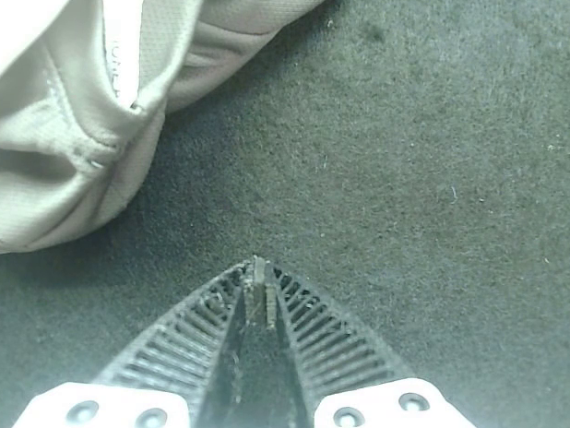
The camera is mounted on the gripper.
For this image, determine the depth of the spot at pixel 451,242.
~5.5 in

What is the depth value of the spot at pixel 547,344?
~5.3 in

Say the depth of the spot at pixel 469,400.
~5.3 in

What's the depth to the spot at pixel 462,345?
~5.4 in

